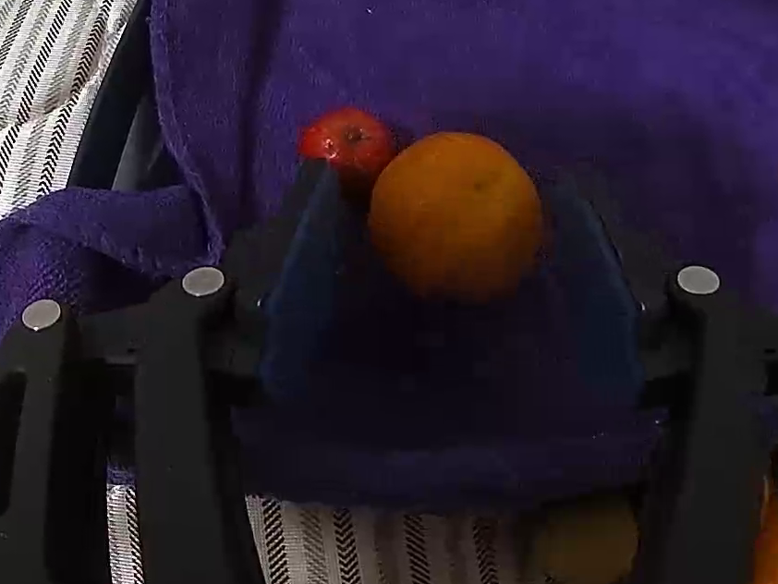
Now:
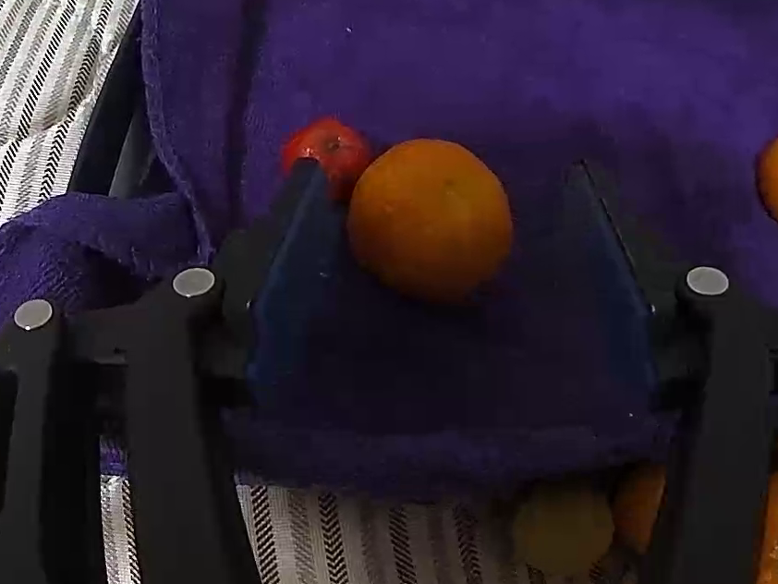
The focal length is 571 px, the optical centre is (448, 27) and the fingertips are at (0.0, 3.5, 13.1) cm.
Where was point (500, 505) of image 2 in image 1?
[524, 517]
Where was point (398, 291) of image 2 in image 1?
[419, 291]
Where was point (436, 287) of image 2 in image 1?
[460, 287]
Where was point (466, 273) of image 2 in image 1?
[491, 274]
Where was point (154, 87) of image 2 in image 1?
[163, 70]
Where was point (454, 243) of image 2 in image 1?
[481, 243]
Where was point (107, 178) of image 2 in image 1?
[111, 168]
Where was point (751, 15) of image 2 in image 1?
out of view
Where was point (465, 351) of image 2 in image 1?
[485, 355]
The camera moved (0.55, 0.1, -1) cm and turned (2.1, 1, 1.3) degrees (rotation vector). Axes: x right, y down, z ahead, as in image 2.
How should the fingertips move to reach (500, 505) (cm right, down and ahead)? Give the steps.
In image 1: (524, 517)
Lens distortion: too large to triangulate
Depth by eye ≈ 10.4 cm
Right of the camera ≈ 1.3 cm
Down from the camera ≈ 11.9 cm
From the fingertips = (right, down, depth) - fingertips = (1.3, 11.9, 10.4) - (0.0, 3.5, 13.1) = (1.3, 8.4, -2.7) cm
If I closed now, would that point be between the fingertips? no
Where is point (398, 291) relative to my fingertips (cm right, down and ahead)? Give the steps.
In image 1: (419, 291)
Lens distortion: large, but it mostly cancels out here
With the camera's turn undone = (419, 291) rotated by (-2.1, -1, -1.3) degrees = (415, 318)
Shift in y = 318 - 291 = 27 px
Pixels from centre = 318 - 27 = 291 px
Depth = (focal length * move down - pixels from centre * move ahead) / shift = (571 * 0.1 - 291 * (-1)) / 27 = (57.1 - (-291)) / 27 = 348.1 / 27 = 12.9 cm
Right of the camera ≈ -1.2 cm
Down from the camera ≈ 6.5 cm
From the fingertips = (right, down, depth) - fingertips = (-1.2, 6.5, 12.9) - (0.0, 3.5, 13.1) = (-1.2, 3.0, -0.2) cm
If I closed now, would that point be between the fingertips? no
